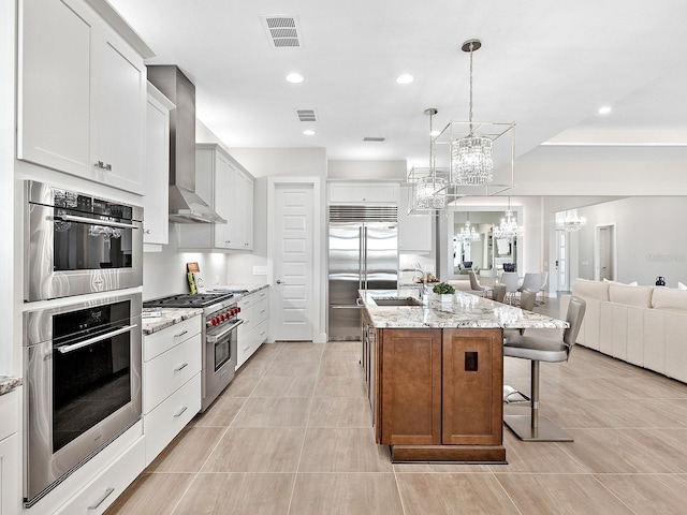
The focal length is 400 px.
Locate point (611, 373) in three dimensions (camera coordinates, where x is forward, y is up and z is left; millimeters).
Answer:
(4332, -1253, -2881)

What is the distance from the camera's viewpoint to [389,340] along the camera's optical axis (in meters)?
2.51

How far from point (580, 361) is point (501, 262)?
836 cm

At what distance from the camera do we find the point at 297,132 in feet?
17.1

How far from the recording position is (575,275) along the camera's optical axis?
41.1ft

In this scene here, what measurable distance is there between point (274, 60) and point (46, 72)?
80.4 inches

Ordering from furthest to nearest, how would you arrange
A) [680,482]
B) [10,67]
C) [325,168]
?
[325,168] > [680,482] > [10,67]

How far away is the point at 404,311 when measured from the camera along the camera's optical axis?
2.91m

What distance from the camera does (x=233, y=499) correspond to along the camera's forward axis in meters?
2.12

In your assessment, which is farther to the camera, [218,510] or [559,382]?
[559,382]

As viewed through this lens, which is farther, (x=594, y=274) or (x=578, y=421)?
(x=594, y=274)

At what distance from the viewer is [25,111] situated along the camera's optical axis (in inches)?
56.6

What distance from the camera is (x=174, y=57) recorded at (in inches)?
128

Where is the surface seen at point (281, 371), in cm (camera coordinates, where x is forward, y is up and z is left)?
(444, -126, 68)

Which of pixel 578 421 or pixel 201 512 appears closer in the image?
pixel 201 512

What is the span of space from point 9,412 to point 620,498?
9.22 feet

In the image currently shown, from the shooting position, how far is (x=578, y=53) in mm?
3131

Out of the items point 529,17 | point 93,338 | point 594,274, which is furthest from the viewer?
point 594,274

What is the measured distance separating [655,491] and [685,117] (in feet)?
16.1

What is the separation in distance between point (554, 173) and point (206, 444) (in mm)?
7127

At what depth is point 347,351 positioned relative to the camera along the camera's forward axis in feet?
17.7

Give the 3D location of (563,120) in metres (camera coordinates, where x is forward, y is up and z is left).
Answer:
(4.64, 1.58, -2.53)

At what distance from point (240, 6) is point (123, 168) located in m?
1.33
